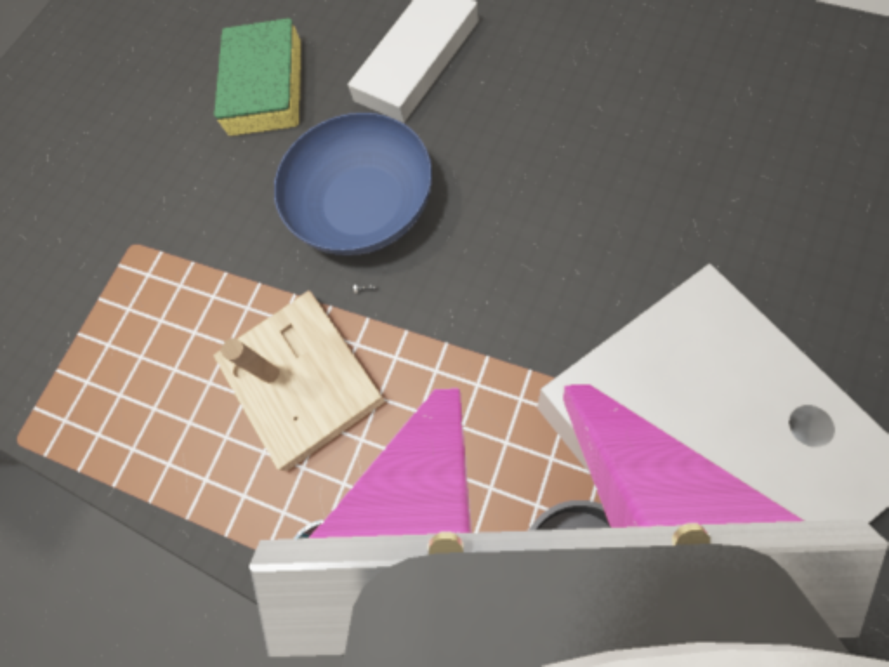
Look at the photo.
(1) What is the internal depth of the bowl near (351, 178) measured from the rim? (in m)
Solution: 0.035
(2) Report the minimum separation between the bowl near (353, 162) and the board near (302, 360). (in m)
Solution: 0.036
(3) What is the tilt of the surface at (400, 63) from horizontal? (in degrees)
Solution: 0
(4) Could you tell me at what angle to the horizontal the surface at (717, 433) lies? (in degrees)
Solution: 0
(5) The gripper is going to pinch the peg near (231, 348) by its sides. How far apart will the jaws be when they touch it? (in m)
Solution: 0.016
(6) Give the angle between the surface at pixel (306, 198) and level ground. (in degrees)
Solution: 28
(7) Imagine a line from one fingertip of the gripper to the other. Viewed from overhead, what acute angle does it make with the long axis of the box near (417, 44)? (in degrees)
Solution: 56
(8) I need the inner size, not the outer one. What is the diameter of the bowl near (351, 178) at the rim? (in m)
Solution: 0.138
